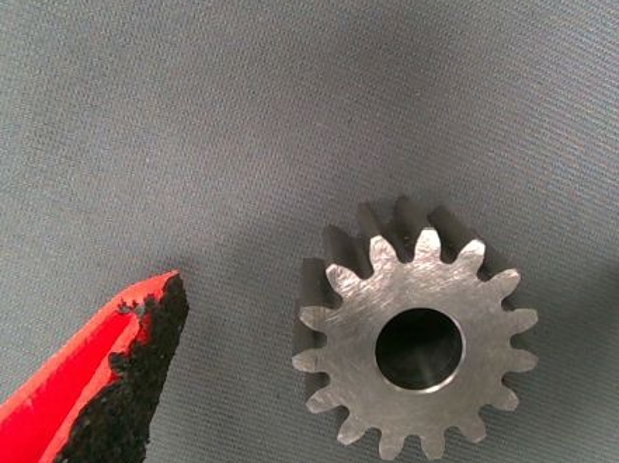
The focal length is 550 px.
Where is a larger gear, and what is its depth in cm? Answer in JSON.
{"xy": [397, 373], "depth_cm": 9.8}
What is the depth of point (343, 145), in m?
0.110
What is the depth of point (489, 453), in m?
0.127
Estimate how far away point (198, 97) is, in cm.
10.5
